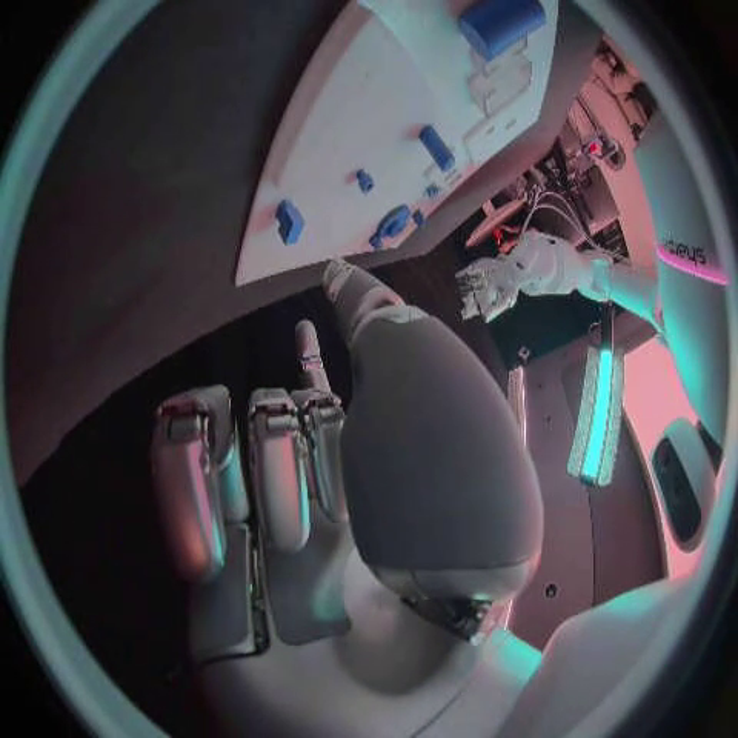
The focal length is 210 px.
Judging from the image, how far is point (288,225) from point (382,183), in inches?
4.9
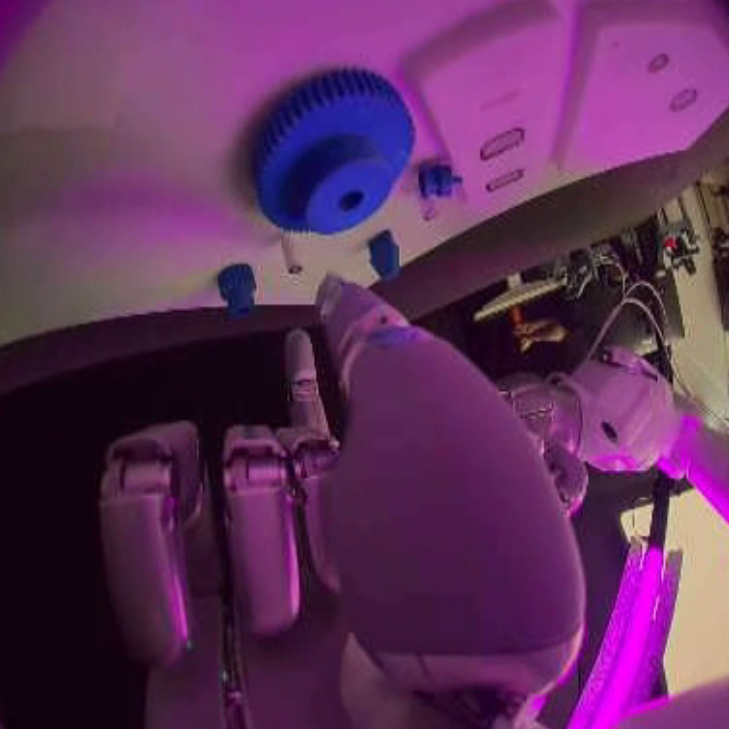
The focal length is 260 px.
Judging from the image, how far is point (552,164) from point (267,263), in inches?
7.4
